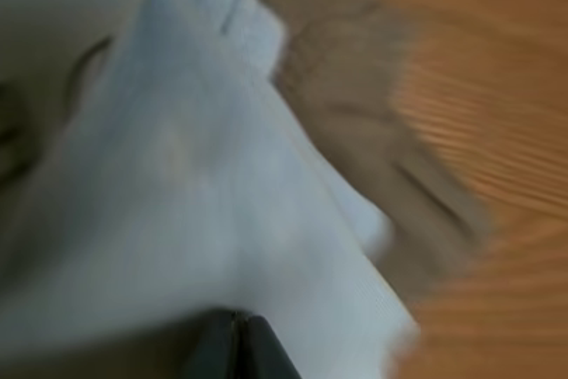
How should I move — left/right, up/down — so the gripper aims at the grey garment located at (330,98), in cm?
That's 4.3 centimetres to the right and 0.6 centimetres up.
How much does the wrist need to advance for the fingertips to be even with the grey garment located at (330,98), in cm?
That'd be 14.7 centimetres.
